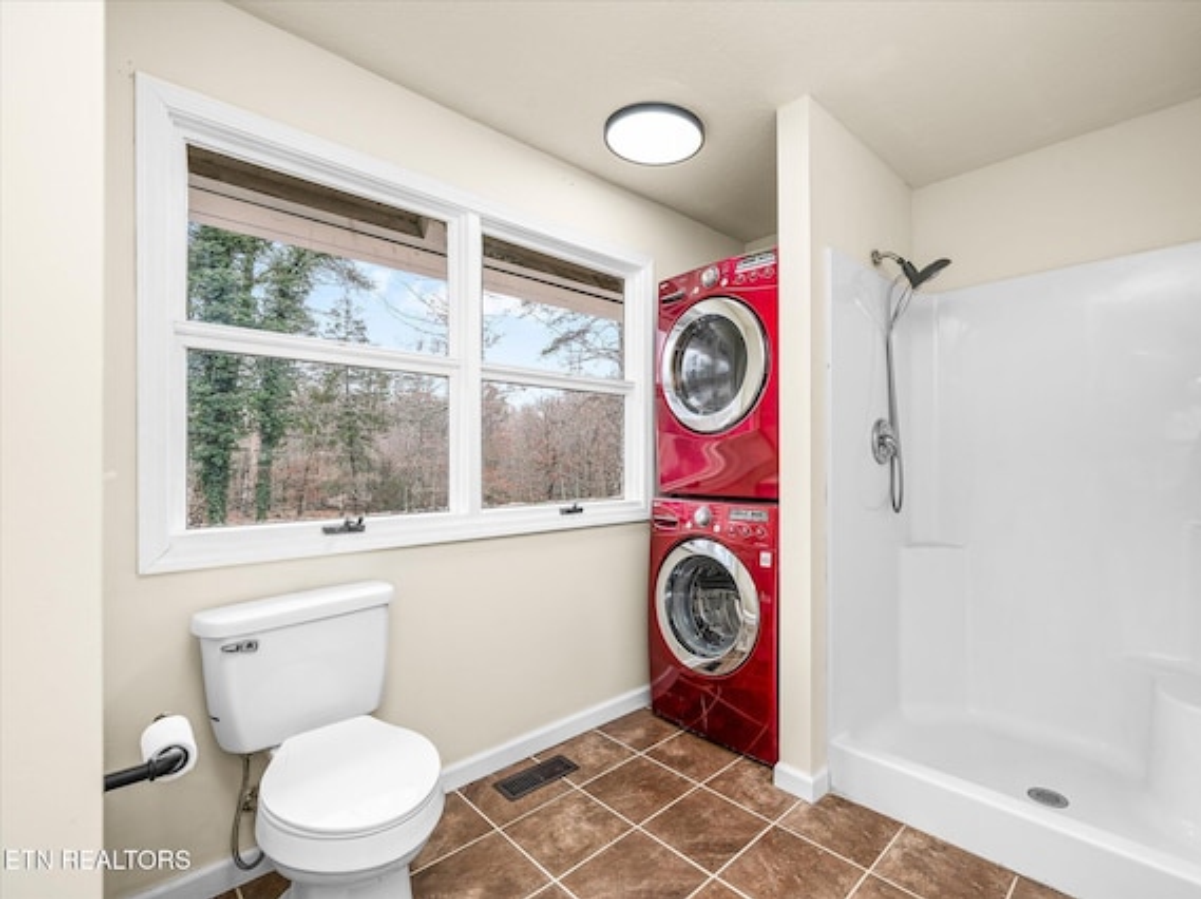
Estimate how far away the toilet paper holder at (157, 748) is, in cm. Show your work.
Edges: (102, 777), (197, 758)
True size: about 19.9 cm
Size in the image = sqrt((197 - 102)^2 + (777 - 758)^2) = 97 px
Focal length: about 570 px
Distance = focal length * true size / size in the image = 570 * 19.9 / 97 = 116.9 cm
